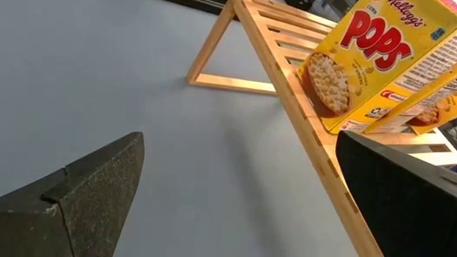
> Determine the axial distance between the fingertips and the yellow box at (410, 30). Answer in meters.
0.096m
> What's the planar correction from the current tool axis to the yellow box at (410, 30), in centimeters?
Right: 11.7cm; up: 3.2cm
